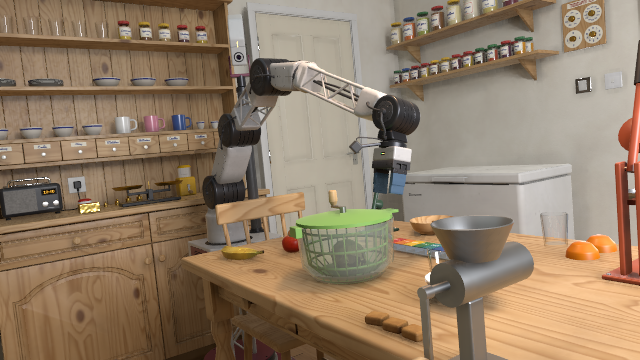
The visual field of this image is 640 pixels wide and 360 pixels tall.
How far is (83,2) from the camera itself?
2.546 meters

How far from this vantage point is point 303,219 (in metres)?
1.130

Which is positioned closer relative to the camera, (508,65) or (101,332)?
(101,332)

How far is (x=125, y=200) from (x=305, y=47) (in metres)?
1.568

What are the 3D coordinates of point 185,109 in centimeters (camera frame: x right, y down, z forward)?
(-82.3, -43.1, 286.2)

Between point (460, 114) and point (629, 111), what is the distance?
112.3 centimetres

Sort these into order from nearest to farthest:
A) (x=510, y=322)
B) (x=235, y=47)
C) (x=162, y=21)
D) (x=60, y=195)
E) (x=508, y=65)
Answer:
(x=510, y=322) → (x=235, y=47) → (x=60, y=195) → (x=162, y=21) → (x=508, y=65)

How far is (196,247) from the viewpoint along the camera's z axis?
6.880 ft

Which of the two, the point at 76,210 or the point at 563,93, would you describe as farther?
the point at 563,93

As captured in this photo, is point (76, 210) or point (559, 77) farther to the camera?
point (559, 77)

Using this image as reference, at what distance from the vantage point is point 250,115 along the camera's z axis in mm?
1755

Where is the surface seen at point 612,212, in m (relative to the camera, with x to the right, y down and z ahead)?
(1.661, 0.185, 2.655)

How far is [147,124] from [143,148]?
0.478 ft

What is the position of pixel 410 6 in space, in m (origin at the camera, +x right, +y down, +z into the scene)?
(0.721, -1.381, 3.723)

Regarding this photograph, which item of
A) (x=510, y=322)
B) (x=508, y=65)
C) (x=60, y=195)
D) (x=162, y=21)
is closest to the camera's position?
(x=510, y=322)

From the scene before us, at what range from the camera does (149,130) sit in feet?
8.508

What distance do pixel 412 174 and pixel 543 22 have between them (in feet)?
3.988

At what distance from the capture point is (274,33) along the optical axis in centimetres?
312.8

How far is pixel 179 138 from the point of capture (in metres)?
2.650

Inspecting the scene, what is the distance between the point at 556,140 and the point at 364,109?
212.5cm

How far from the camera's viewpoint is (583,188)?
109.16 inches

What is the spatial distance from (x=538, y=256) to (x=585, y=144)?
6.358ft

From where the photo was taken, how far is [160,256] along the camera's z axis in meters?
2.329
